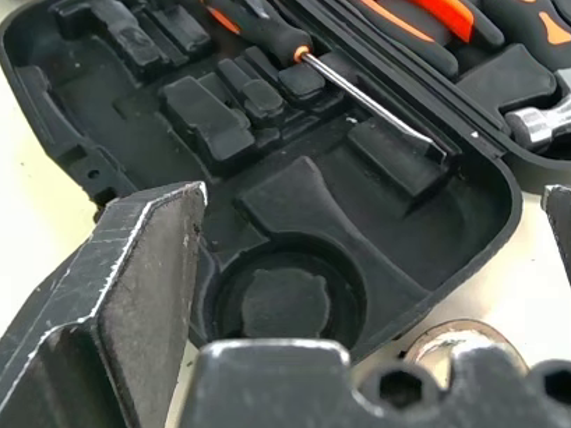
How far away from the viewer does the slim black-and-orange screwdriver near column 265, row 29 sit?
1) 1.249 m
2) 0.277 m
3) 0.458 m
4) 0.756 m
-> 2
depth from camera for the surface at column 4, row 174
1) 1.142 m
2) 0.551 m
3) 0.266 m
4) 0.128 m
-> 3
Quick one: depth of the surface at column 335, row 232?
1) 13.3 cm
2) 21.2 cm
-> 2
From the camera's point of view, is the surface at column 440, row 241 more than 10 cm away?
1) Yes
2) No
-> 1
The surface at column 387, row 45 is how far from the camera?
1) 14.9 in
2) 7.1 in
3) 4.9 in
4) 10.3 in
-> 4
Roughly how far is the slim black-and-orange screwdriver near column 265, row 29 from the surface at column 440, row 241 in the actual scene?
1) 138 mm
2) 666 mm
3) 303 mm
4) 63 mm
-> 1
